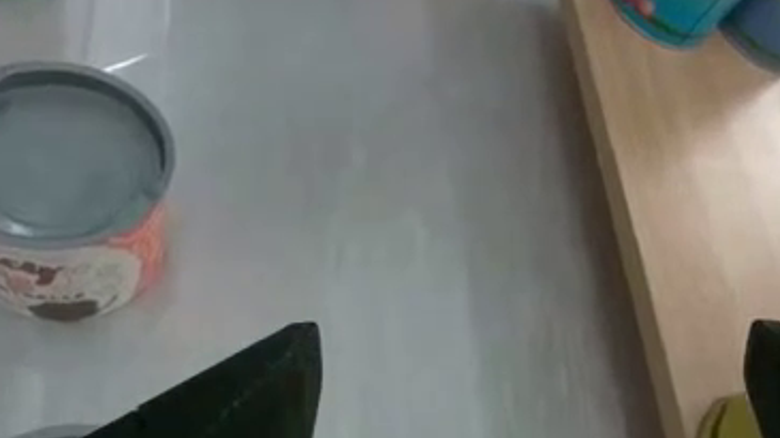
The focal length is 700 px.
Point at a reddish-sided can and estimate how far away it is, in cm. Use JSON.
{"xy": [43, 182], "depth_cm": 20.1}
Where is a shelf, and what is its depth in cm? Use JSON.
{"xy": [770, 246], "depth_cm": 32.7}
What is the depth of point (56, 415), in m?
0.220
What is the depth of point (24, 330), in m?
0.228
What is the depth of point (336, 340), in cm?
26.9
